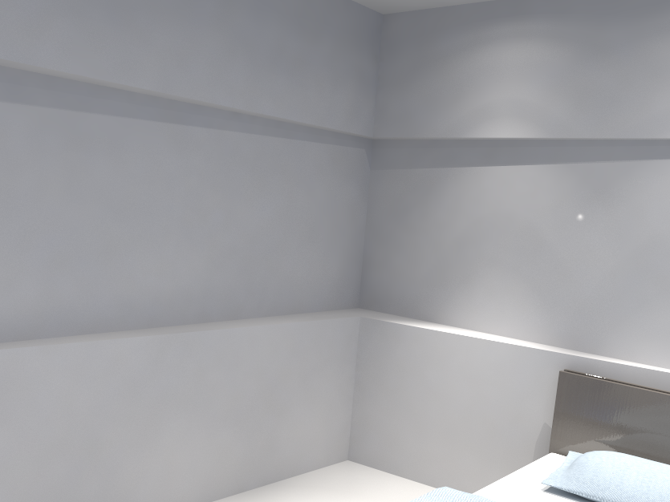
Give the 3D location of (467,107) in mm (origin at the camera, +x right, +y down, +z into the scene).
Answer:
(748, -815, 4076)

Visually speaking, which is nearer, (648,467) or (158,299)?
(648,467)

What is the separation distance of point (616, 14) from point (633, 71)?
308 mm

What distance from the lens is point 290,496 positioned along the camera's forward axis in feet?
12.3

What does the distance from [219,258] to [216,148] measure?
1.86 ft

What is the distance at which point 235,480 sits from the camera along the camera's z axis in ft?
12.2

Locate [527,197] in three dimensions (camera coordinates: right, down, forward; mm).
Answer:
(1053, -292, 3946)

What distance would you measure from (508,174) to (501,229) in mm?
310

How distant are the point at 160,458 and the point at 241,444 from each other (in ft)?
1.68

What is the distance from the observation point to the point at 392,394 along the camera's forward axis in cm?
421

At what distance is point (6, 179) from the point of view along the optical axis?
2.79 m

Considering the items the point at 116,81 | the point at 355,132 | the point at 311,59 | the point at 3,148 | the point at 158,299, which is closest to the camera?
the point at 3,148

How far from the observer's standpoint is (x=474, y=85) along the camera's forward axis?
13.3ft

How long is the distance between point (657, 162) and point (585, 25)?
788mm

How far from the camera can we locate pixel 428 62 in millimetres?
4230

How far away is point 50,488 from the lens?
2939 mm

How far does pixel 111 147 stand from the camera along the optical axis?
314cm

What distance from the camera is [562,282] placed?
12.5ft

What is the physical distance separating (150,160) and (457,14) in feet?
6.51

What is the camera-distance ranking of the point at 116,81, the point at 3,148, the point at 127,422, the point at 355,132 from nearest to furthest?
the point at 3,148 → the point at 116,81 → the point at 127,422 → the point at 355,132

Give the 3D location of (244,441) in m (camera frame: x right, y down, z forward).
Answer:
(-0.48, 1.01, 3.73)

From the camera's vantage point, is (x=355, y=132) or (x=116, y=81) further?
(x=355, y=132)
